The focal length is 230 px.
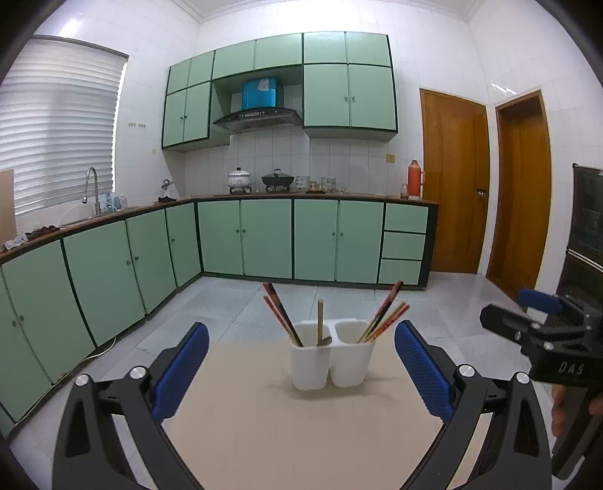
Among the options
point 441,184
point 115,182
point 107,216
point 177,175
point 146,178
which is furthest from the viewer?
point 177,175

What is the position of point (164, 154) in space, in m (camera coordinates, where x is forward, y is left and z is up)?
(2.011, 1.485, 1.104)

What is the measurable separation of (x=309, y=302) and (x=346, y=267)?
1.416ft

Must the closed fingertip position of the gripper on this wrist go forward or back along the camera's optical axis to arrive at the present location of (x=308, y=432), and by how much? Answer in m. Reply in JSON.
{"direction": "forward", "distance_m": 0.168}

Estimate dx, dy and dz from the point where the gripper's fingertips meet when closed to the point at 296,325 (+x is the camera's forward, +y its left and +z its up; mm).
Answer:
(281, 9, -92)

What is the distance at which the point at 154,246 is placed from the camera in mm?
1454

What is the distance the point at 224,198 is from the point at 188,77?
4.829 ft

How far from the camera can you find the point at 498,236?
6.125 ft

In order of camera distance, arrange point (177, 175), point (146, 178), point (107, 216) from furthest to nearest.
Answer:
point (177, 175) → point (146, 178) → point (107, 216)

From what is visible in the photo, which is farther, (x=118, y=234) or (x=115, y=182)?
(x=115, y=182)

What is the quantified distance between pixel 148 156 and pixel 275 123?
132.9cm

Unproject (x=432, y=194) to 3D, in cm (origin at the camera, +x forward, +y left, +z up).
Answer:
(204.8, -136.1, 64.2)

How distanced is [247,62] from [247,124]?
65.9 cm

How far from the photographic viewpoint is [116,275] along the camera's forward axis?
1092 millimetres

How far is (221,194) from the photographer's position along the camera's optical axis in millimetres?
2219

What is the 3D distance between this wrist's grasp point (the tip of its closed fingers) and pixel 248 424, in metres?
0.319

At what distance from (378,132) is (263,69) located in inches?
46.57

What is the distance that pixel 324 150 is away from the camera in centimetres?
212.6

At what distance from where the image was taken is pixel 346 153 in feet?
6.891

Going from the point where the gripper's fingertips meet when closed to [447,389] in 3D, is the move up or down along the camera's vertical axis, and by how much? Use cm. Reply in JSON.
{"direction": "down", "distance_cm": 1.7}

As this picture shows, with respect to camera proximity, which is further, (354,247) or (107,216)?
(354,247)

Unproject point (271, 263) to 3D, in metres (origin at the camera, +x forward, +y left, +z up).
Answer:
(2.017, 0.258, -0.063)

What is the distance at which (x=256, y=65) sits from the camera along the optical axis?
60.66 inches

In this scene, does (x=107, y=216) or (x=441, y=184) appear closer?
(x=107, y=216)

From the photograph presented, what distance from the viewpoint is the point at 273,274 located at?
80.63 inches

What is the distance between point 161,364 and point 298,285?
6.406 ft

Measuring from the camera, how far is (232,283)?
6.712 feet
